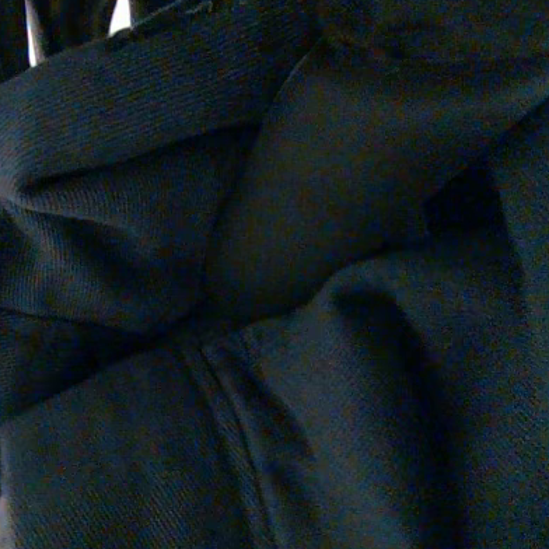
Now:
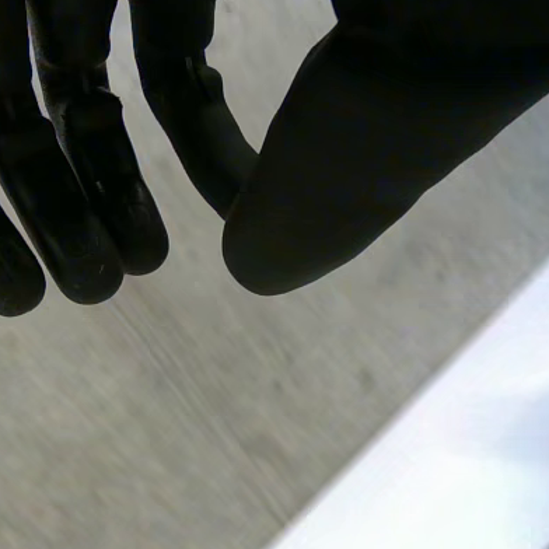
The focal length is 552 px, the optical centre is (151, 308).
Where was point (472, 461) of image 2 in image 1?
out of view
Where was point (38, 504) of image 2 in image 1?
out of view
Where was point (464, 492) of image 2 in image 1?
out of view
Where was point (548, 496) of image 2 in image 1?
out of view
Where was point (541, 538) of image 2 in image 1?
out of view
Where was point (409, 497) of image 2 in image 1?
out of view
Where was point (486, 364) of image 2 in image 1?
out of view
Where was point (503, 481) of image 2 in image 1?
out of view
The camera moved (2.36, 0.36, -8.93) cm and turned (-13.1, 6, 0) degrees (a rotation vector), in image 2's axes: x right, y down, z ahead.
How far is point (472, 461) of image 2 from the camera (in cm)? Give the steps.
In image 1: out of view, so can't triangulate
Depth ≈ 61.6 cm
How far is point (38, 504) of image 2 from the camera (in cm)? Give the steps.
In image 1: out of view, so can't triangulate
Depth ≈ 62.5 cm
